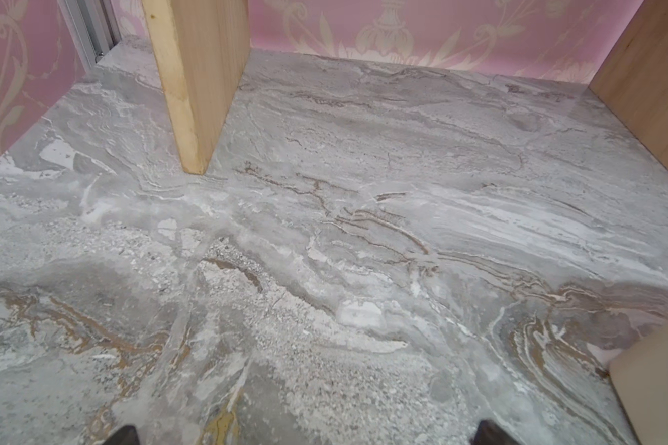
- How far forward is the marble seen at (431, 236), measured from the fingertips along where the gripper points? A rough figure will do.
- Approx. 5 in.
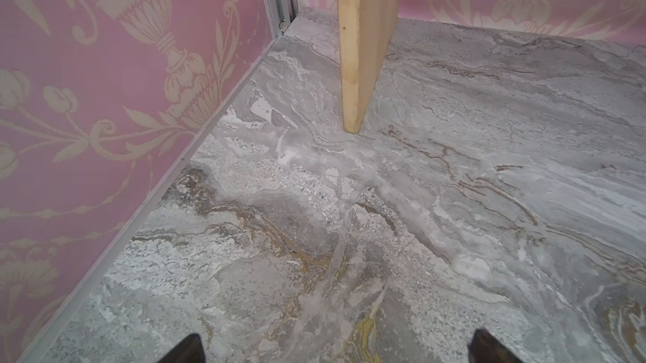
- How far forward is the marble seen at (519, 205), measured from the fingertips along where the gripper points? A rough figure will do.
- Approx. 5 in.
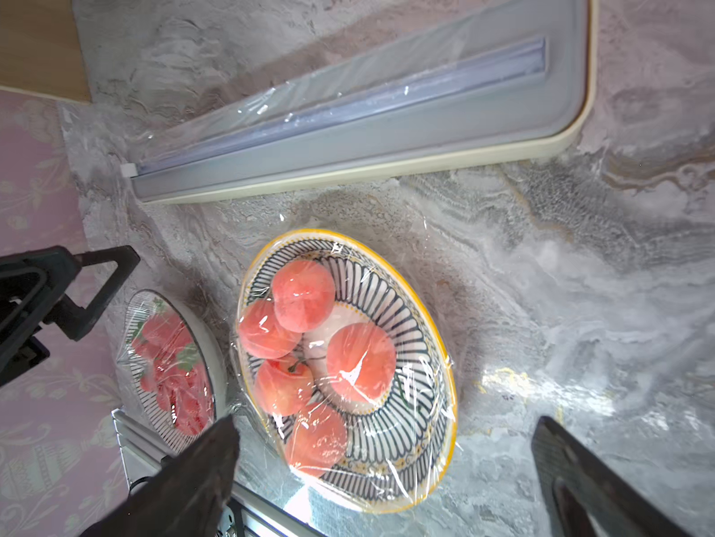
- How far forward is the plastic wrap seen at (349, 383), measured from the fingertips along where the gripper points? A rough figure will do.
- Approx. 3 in.
